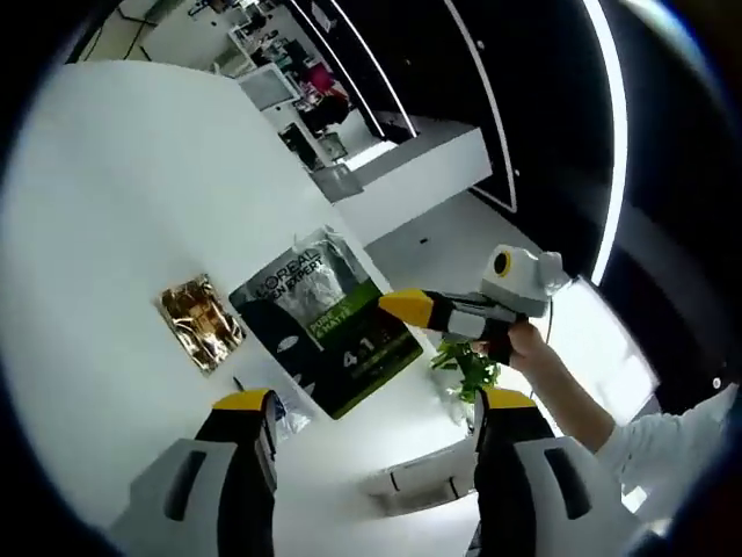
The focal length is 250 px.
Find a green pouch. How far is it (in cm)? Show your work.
Location: (327, 317)
Endpoints: (277, 361), (376, 285)
Span in pixels = sqrt((376 - 277)^2 + (361 - 285)^2) = 125 px
Real span ≈ 10.7 cm
Depth = focal length * real span / span in pixels = 250 * 10.7 / 125 = 21.4 cm
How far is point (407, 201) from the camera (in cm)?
299.6
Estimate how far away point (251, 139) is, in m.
0.440
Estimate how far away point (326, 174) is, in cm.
206.6
